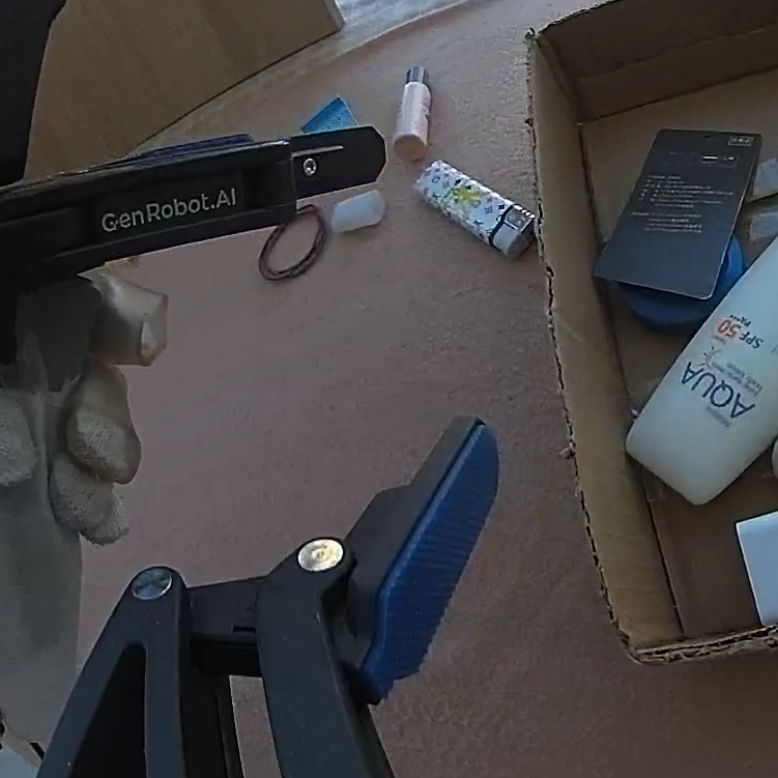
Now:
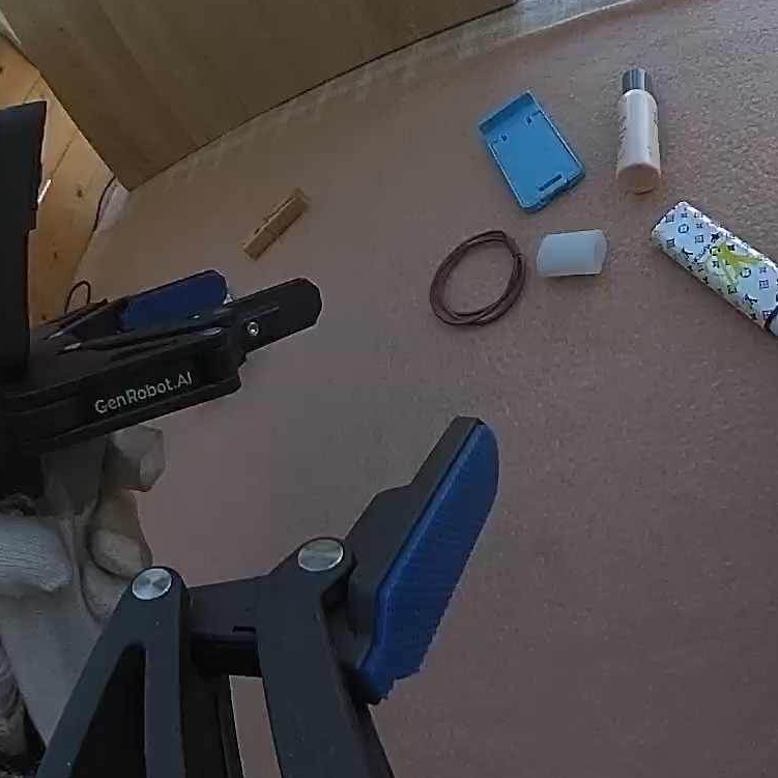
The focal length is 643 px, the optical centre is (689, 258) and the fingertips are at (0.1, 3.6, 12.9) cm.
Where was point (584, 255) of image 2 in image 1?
[363, 211]
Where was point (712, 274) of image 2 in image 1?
[453, 209]
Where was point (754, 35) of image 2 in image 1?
[513, 30]
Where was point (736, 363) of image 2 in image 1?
[470, 275]
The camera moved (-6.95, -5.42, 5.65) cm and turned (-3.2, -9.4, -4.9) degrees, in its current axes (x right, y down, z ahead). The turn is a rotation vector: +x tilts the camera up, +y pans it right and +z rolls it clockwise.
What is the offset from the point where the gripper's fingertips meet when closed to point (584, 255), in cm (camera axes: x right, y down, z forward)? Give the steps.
In image 1: (363, 211)
Lens distortion: too large to triangulate
Depth ~ 26.8 cm
Right of the camera = (x - centre x) * depth / focal length = (584 - 689) * 26.8 / 643 = -4.4 cm
Down from the camera = (y - centre y) * depth / focal length = (255 - 258) * 26.8 / 643 = -0.1 cm
From the fingertips = (right, down, depth) - fingertips = (-4.4, -0.1, 26.8) - (0.1, 3.6, 12.9) = (-4.5, -3.7, 13.9) cm
Is that point where the fingertips would close? no
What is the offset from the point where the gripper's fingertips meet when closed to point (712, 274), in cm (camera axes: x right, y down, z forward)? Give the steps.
In image 1: (453, 209)
Lens distortion: too large to triangulate
Depth ~ 24.8 cm
Right of the camera = (x - centre x) * depth / focal length = (712 - 689) * 24.8 / 643 = 0.9 cm
Down from the camera = (y - centre y) * depth / focal length = (274 - 258) * 24.8 / 643 = 0.6 cm
From the fingertips = (right, down, depth) - fingertips = (0.9, 0.6, 24.8) - (0.1, 3.6, 12.9) = (0.8, -3.0, 11.9) cm
Is that point where the fingertips would close? no
